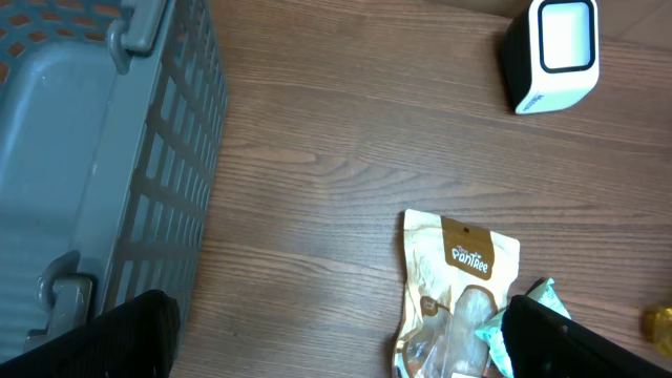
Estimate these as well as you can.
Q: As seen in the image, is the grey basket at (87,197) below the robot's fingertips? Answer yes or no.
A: no
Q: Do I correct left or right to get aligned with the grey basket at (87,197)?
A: left
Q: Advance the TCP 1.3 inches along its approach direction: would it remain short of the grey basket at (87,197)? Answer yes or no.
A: yes
